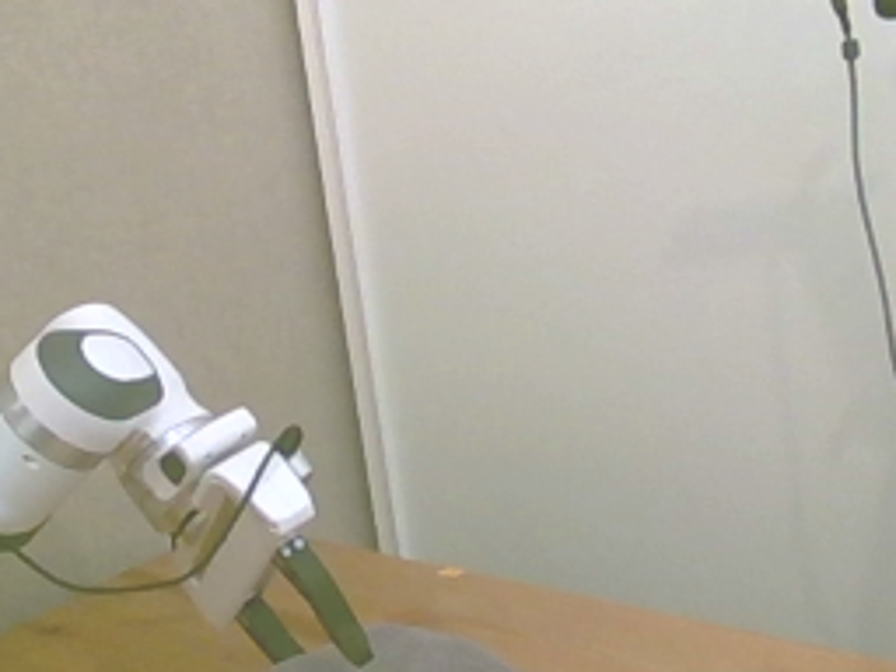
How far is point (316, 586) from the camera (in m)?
0.984
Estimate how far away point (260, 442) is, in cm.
98.9
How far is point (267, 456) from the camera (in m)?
0.981
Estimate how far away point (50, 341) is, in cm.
96.4
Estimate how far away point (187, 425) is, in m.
1.033
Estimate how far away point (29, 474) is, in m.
0.965
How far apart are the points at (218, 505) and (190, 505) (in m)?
0.026
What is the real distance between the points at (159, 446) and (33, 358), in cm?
11.9
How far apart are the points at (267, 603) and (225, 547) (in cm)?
7.0
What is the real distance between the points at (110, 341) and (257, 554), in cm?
18.7
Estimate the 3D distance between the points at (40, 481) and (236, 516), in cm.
13.9
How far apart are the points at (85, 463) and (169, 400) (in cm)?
8.9
